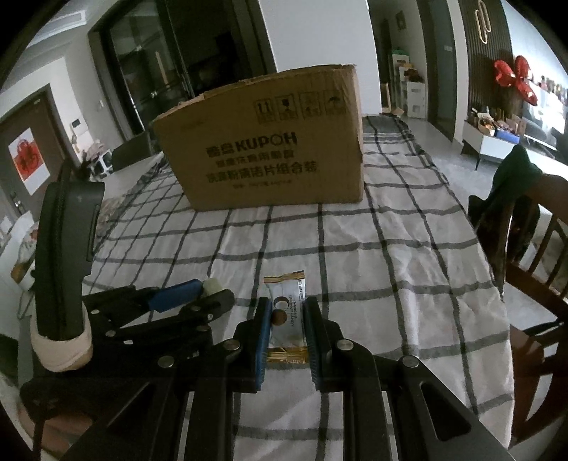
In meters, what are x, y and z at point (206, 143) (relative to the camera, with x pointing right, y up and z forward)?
(-0.088, 0.109, 0.208)

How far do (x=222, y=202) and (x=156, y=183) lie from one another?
302 millimetres

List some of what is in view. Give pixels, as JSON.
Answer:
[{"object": "dark wooden chair", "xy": [530, 280]}]

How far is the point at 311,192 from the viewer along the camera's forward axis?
241mm

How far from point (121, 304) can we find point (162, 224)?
209 mm

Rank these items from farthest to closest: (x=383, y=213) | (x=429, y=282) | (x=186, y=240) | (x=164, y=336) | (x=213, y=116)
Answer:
(x=186, y=240) > (x=383, y=213) > (x=213, y=116) > (x=429, y=282) > (x=164, y=336)

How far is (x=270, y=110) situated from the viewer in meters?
0.17

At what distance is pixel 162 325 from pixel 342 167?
0.20 m

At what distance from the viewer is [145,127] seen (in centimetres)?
148.3

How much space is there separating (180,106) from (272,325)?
30.4 cm

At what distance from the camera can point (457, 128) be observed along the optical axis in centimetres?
160.5

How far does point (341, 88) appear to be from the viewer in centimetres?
14.6

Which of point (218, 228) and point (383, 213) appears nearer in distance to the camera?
point (383, 213)

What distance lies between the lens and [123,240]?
30.5 cm

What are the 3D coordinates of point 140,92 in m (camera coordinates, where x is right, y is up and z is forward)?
(-1.266, 1.309, 1.208)

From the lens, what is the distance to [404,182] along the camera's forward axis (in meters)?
0.25

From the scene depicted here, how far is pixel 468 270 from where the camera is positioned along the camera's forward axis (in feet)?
0.48

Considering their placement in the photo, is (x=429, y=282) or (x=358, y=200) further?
(x=358, y=200)
